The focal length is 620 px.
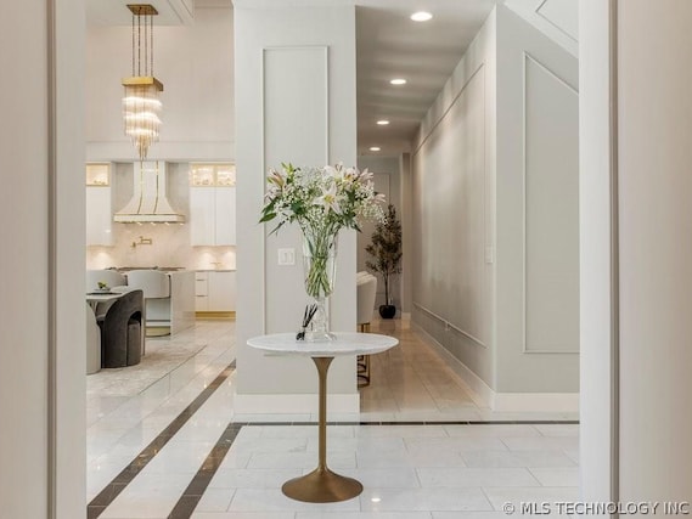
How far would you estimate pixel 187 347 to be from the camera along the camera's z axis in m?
8.25

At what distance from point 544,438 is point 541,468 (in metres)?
0.63

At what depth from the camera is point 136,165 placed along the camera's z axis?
11809 mm

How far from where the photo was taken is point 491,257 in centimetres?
484

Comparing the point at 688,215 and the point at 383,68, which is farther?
the point at 383,68

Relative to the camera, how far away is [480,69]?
525cm

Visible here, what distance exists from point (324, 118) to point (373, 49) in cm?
148

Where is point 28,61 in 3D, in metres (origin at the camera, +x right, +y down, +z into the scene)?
(-0.67, -0.42, 1.31)

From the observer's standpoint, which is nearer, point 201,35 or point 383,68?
point 383,68

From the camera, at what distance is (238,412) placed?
15.4ft

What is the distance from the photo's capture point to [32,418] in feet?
4.30

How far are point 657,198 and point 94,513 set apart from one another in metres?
2.69

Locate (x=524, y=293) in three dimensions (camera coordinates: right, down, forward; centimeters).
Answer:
(136, 26, 473)

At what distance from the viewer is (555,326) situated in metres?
4.74

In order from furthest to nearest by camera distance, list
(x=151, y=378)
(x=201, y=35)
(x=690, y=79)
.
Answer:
(x=201, y=35)
(x=151, y=378)
(x=690, y=79)

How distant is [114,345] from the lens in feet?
22.0

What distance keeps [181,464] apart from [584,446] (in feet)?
8.30

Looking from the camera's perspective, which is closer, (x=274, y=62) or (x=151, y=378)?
(x=274, y=62)

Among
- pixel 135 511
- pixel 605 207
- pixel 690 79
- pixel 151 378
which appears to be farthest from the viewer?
pixel 151 378

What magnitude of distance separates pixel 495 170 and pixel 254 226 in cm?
189

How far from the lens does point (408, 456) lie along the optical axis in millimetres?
3663

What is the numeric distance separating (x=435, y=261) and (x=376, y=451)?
4.44 m

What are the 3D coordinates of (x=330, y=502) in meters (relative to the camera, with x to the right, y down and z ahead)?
(-0.08, 1.17, 2.98)
